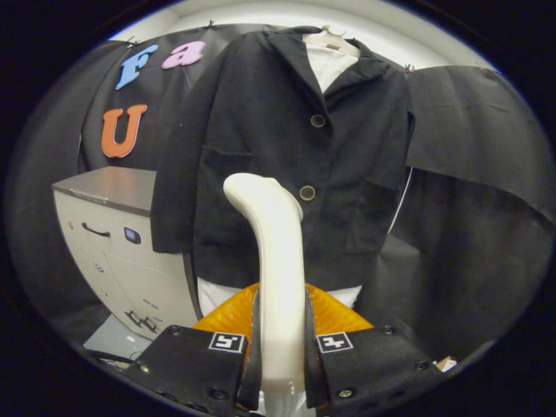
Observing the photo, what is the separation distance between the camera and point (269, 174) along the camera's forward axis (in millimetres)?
258

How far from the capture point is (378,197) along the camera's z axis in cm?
28.4

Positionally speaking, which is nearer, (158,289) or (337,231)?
(337,231)

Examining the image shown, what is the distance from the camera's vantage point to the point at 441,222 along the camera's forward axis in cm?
56.1

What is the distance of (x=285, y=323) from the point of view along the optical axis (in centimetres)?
8.8

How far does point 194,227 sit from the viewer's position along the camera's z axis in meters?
0.258

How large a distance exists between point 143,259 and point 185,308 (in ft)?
0.694

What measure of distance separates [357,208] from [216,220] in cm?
22.2

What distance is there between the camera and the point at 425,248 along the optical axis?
2.078ft

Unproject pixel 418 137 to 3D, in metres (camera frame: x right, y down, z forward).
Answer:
(0.644, -0.383, 0.614)

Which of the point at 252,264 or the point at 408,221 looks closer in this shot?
the point at 252,264

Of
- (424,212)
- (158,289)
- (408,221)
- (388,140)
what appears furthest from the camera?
(408,221)

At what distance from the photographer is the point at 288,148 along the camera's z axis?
0.837 feet

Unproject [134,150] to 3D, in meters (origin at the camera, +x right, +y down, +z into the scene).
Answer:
(-0.672, -0.309, 0.630)

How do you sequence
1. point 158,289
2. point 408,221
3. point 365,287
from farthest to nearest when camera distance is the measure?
point 365,287 → point 408,221 → point 158,289

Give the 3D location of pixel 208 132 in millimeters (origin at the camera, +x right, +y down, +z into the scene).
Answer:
(-97, -120, 226)

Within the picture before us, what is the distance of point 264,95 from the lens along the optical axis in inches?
8.92

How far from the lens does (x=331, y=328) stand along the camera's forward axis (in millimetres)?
75

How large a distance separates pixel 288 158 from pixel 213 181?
112 millimetres

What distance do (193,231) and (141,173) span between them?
0.402m

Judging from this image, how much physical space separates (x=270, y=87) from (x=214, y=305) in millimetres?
445

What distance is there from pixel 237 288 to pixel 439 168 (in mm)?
816
